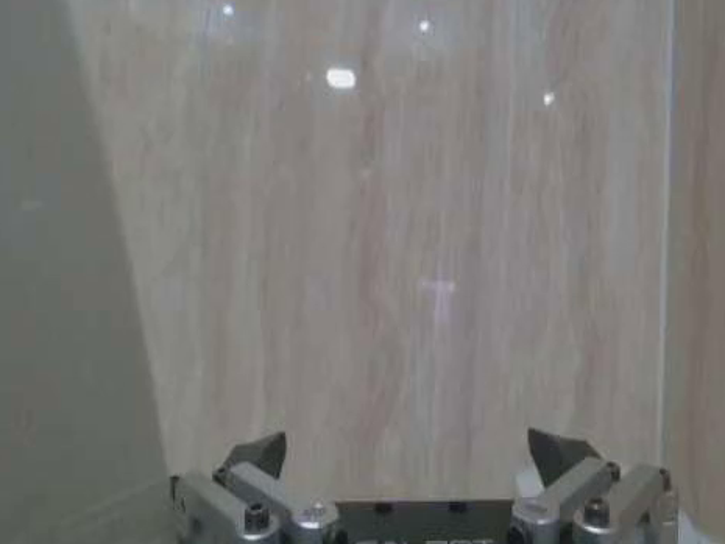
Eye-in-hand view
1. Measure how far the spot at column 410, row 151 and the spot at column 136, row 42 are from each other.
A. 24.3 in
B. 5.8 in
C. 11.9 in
C.
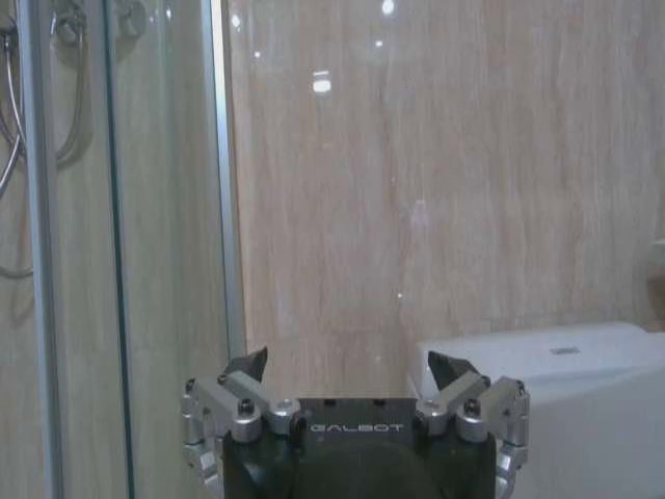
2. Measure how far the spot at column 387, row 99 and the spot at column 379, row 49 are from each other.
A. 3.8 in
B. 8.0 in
A.
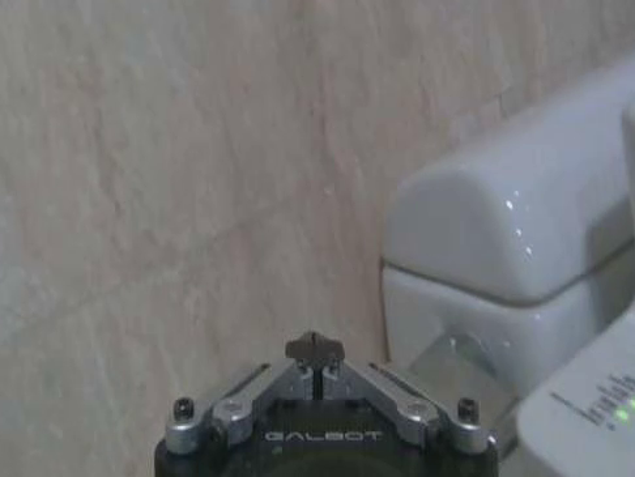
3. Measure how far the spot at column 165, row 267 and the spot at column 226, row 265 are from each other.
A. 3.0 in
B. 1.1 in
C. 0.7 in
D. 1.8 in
D.
